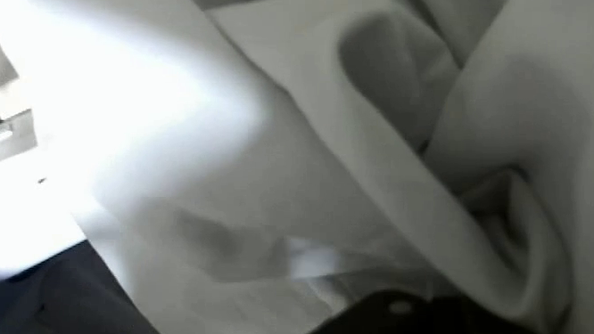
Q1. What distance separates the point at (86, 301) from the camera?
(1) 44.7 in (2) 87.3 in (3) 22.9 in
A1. 3

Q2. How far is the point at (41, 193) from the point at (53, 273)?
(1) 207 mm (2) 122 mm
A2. 1

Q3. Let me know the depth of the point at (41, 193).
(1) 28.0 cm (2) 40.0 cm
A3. 2

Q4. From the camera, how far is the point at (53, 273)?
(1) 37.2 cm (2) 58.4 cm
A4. 2

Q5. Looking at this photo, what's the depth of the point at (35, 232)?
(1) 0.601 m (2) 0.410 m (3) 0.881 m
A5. 2

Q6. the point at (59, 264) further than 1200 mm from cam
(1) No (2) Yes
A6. 1

